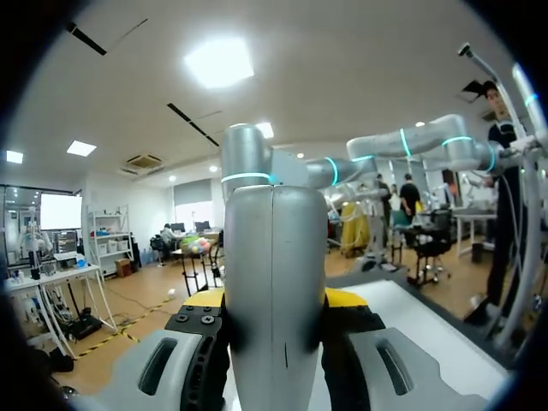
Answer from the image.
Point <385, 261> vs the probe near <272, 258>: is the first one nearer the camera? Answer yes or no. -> no
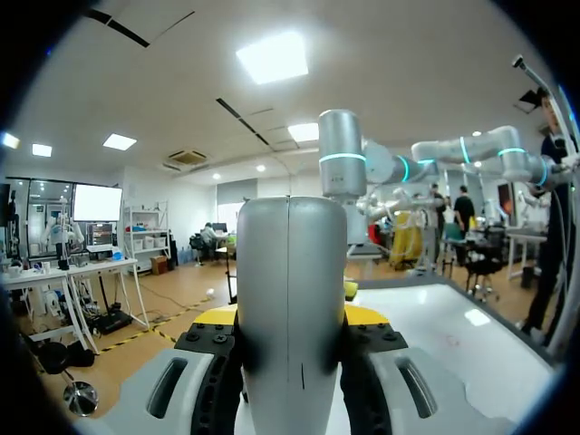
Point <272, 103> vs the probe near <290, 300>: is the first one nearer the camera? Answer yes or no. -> no
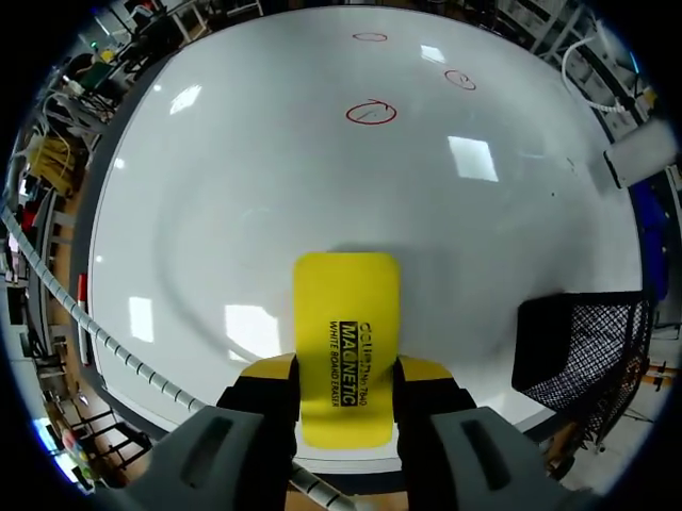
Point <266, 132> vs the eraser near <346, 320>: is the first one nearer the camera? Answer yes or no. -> no
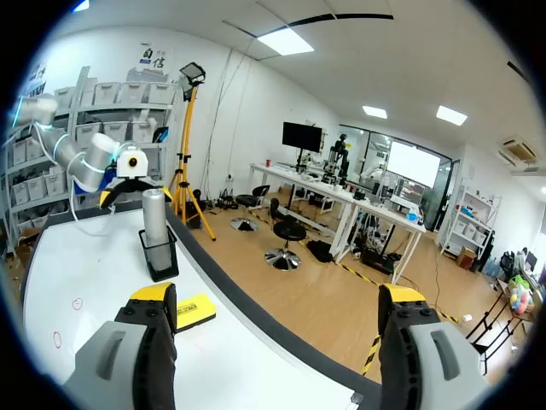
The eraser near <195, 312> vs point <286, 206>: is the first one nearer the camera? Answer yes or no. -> yes
